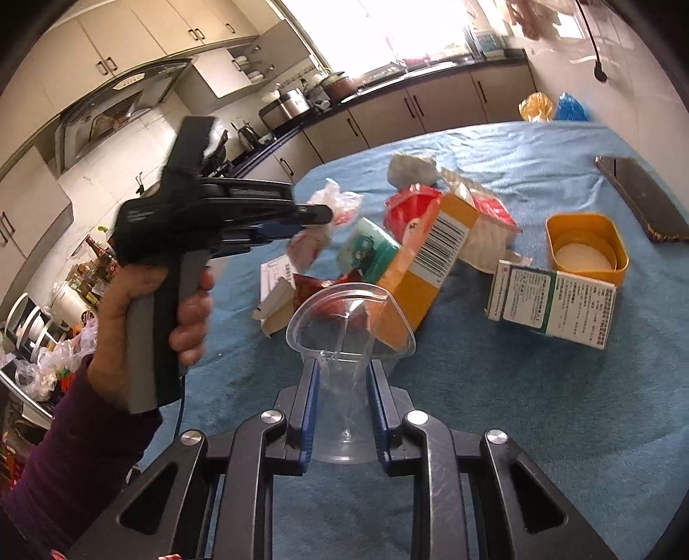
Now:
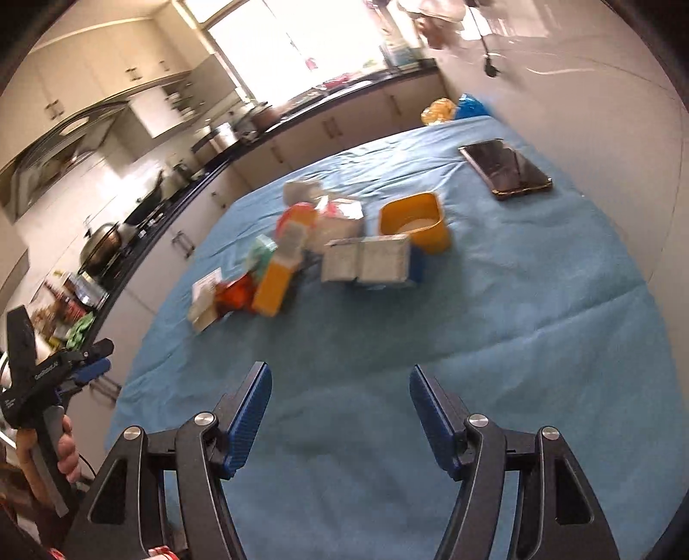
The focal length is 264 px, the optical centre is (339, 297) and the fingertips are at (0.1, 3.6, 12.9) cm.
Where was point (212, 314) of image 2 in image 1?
[288, 315]
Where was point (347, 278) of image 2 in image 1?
[530, 326]
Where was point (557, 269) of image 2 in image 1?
out of view
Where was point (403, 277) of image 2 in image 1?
[604, 342]
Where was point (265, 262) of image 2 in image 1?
[383, 262]
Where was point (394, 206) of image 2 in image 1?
[560, 221]
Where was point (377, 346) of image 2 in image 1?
[545, 426]
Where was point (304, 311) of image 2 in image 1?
[436, 351]
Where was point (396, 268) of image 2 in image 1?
[599, 327]
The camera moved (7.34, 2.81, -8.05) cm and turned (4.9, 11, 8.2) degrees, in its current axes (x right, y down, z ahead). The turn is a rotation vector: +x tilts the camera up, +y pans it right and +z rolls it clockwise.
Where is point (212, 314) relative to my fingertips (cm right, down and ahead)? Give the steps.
Same point in image 1: (288, 315)
Lens distortion: small
Corrected for the turn = (288, 315) rotated by (-4.9, -11, -8.2) degrees = (237, 351)
Shift in y = 351 − 314 = 37 px
Pixels from centre = 351 − 297 = 54 px
Depth = (focal length × move down − pixels from centre × move ahead) ÷ shift = (264 × 2.81 − 54 × (-8.05)) ÷ 37 = (741.84 − (-434.7)) ÷ 37 = 1176.54 ÷ 37 = 31.8 cm
Right of the camera ≈ -16.5 cm
Down from the camera ≈ 2.2 cm
From the fingertips = (right, down, depth) − fingertips = (-16.5, 2.2, 31.8) − (0.1, 3.6, 12.9) = (-16.6, -1.4, 18.9) cm
Between the fingers? no
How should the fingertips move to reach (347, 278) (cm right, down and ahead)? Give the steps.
Same point in image 1: (530, 326)
Lens distortion: too large to triangulate
Estimated depth ≈ 20.9 cm
Right of the camera = (x − centre x) × depth ÷ focal length = (347 − 339) × 20.9 ÷ 264 = 0.6 cm
Down from the camera = (y − centre y) × depth ÷ focal length = (278 − 297) × 20.9 ÷ 264 = -1.5 cm
From the fingertips = (right, down, depth) − fingertips = (0.6, -1.5, 20.9) − (0.1, 3.6, 12.9) = (0.5, -5.1, 8.0) cm
Between the fingers? no
